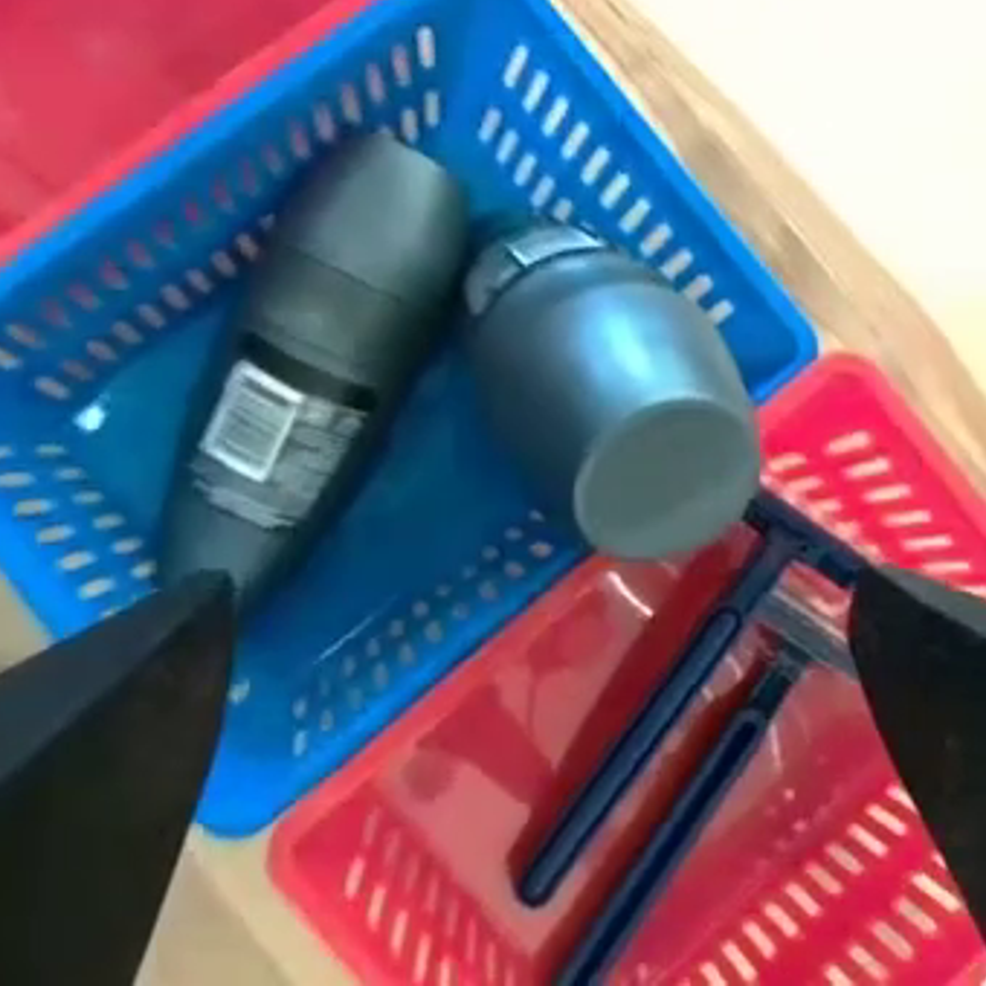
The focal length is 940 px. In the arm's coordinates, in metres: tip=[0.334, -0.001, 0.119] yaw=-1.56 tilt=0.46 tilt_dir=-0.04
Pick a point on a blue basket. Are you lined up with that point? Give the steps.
Blue basket: pixel (33, 390)
Where the gripper would land: (523, 598)
Gap right in the image ≈ -0.108 m
Gap up in the image ≈ 0.044 m
Image right, in the arm's axes = (cos(yaw), sin(yaw)) = (cos(-1.56), sin(-1.56)) = (0.011, -1.000)
Image up, in the arm's axes = (-sin(yaw), cos(yaw)) = (1.000, 0.011)
Move = gap right × image right + gap up × image up = -0.108 × (0.011, -1.000) + 0.044 × (1.000, 0.011) = (0.043, 0.108) m
New position = tip + move = (0.334, -0.001) + (0.043, 0.108) = (0.377, 0.107) m
Distance to move = √(0.043² + 0.108²) = 0.116 m
Lined up (within 0.02 m)? 0.116 ≥ 0.02, so no
